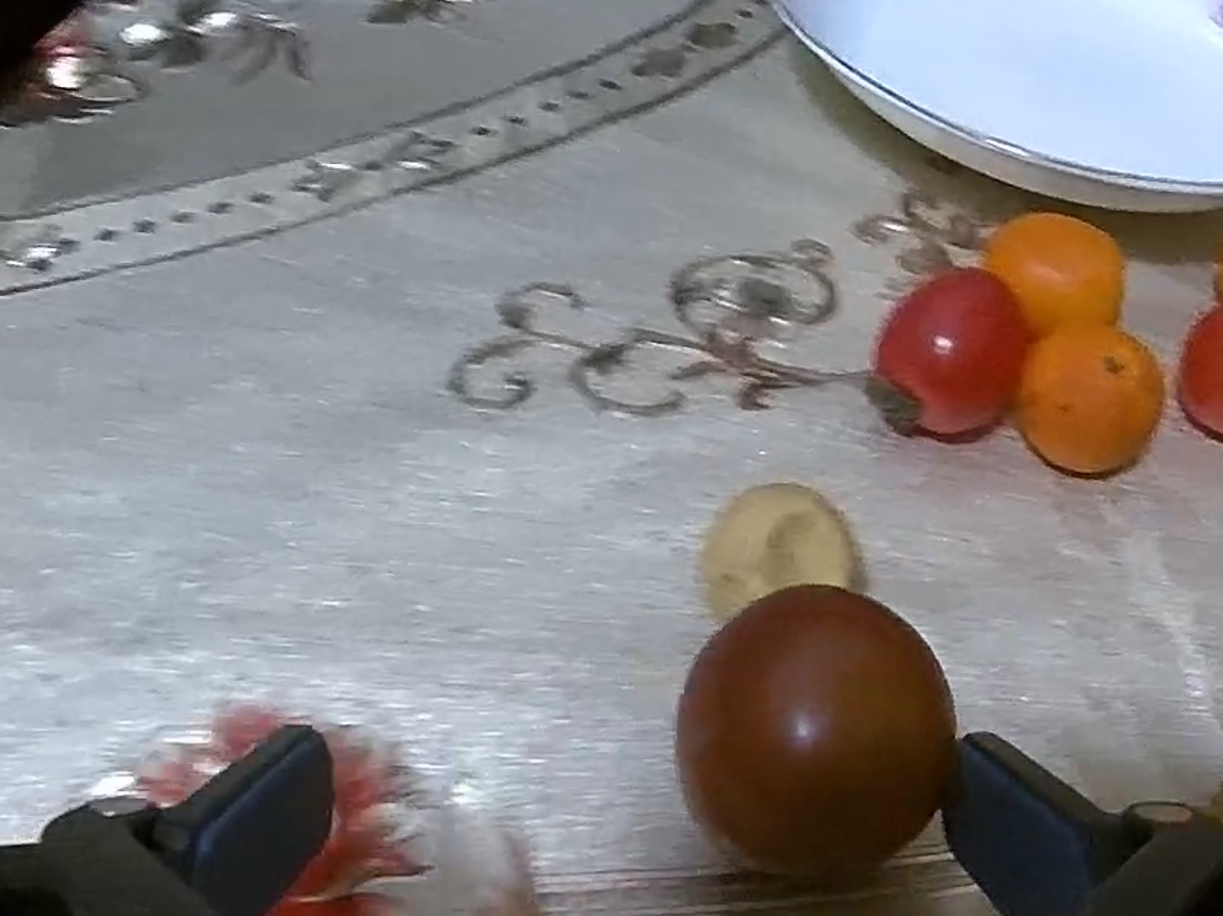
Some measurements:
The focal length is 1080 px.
Can you estimate how wide the large dark red tomato at (815, 720) actually is? Roughly is fine. Tell me briefly. -> 4 centimeters, roughly.
Estimate how far the large dark red tomato at (815, 720) lies from the white flowered plate at (1049, 39) in the physical scene. Roughly is fine. Tell me briefly. -> Somewhere around 28 centimeters.
From the camera, how far is the large dark red tomato at (815, 720)? Roughly is fine. Tell me briefly. -> Approximately 13 centimeters.
